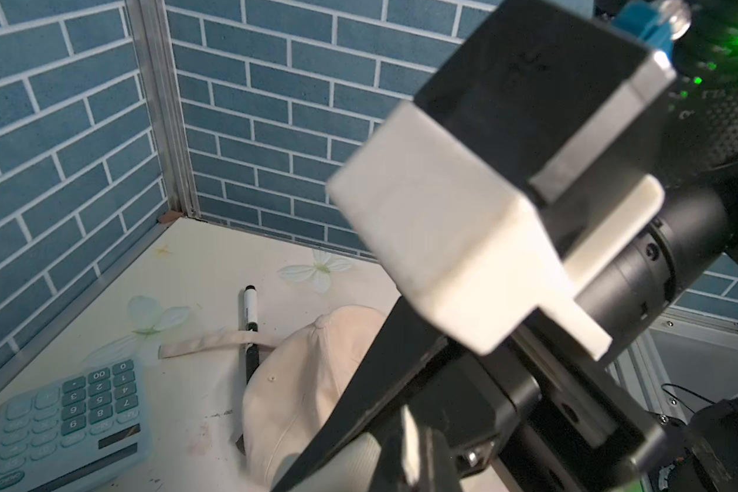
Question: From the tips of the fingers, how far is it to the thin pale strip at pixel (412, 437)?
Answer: 1.0 centimetres

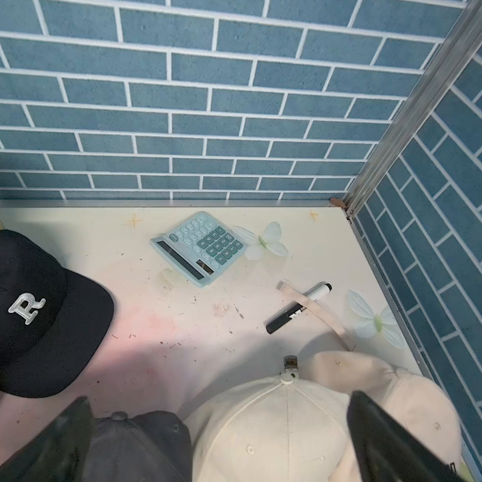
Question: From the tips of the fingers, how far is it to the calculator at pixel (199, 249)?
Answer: 40.3 centimetres

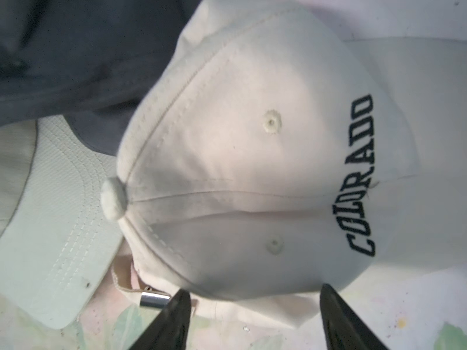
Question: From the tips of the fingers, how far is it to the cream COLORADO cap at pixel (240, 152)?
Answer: 6.4 centimetres

